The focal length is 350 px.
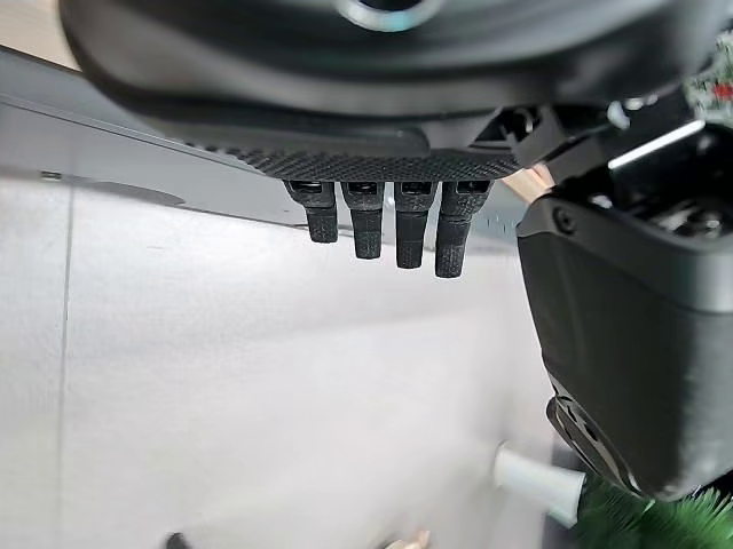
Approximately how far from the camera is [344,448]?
3.436 ft

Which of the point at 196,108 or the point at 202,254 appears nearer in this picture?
the point at 196,108

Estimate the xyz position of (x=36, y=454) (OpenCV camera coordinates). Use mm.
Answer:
(-525, 258, 515)

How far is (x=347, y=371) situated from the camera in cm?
103.0

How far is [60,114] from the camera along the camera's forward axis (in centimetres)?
19.3

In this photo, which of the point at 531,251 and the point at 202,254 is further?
the point at 202,254

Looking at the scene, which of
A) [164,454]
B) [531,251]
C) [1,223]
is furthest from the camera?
[164,454]

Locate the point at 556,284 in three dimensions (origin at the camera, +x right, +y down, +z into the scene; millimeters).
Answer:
(39, 0, 78)

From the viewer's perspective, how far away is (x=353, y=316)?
3.365ft

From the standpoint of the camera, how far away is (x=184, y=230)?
2.148 ft

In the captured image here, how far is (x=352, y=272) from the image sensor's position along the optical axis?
39.46 inches

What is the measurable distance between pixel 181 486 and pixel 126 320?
0.36 meters

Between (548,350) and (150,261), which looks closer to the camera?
(548,350)

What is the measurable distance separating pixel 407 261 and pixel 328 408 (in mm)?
888

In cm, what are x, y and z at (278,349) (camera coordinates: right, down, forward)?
(-25.2, 15.5, 83.7)

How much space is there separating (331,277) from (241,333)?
28.0 cm

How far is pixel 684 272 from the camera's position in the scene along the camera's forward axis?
5.3 cm

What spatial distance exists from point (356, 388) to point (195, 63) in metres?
1.08

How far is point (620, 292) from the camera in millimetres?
63

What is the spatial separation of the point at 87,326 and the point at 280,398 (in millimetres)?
427

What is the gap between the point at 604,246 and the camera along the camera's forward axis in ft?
0.21

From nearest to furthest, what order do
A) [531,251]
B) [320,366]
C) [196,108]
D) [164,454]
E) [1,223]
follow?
[196,108]
[531,251]
[1,223]
[164,454]
[320,366]

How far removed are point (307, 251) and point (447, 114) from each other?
2.766ft
